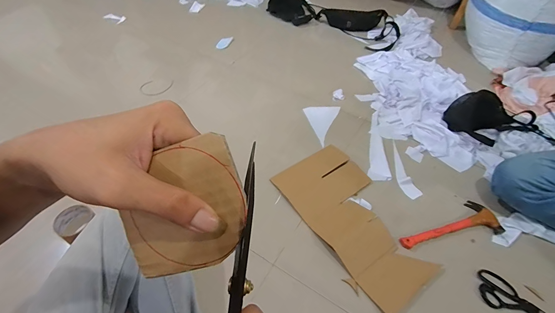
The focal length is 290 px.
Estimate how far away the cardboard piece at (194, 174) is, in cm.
19.4
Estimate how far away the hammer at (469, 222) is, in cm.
75.7
